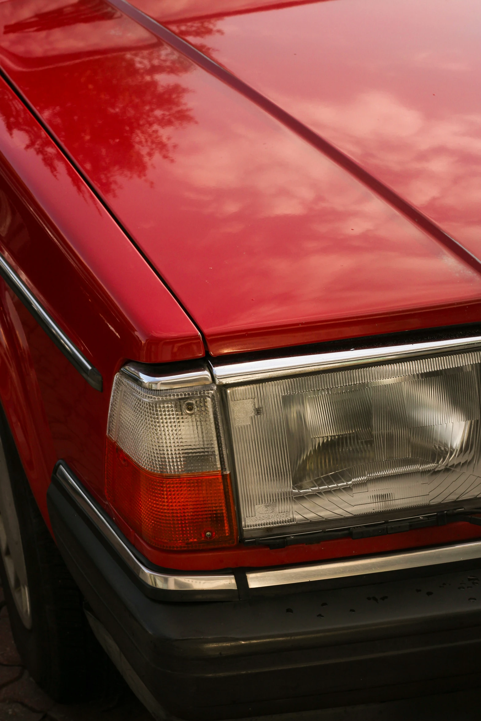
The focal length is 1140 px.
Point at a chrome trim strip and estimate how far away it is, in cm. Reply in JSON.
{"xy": [129, 556], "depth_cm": 113.6}
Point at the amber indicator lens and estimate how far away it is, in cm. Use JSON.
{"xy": [168, 467], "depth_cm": 109.8}
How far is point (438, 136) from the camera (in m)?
1.302
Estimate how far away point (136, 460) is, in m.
1.115
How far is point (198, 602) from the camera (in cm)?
109.8
